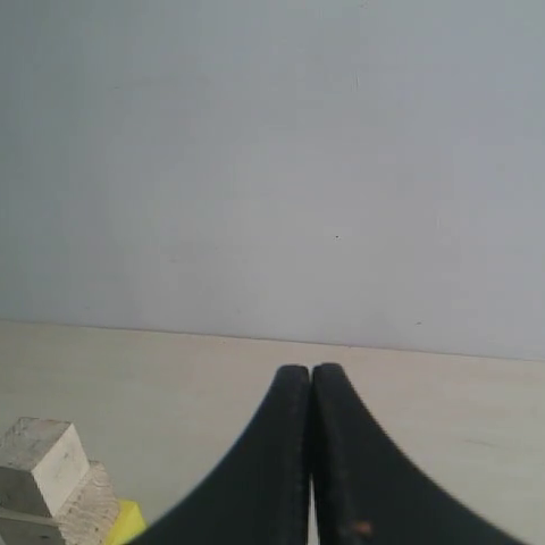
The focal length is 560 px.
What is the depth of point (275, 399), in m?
0.10
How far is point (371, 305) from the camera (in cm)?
69.8
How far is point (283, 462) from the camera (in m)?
0.08
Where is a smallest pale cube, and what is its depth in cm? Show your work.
Pixel: (36, 464)
Edges: (5, 434), (68, 496)
Apparent size = sqrt((68 - 5)^2 + (496 - 434)^2) = 88 px
True size ≈ 5.5 cm
Distance = focal length * true size / apparent size = 560 * 5.5 / 88 = 35.0 cm
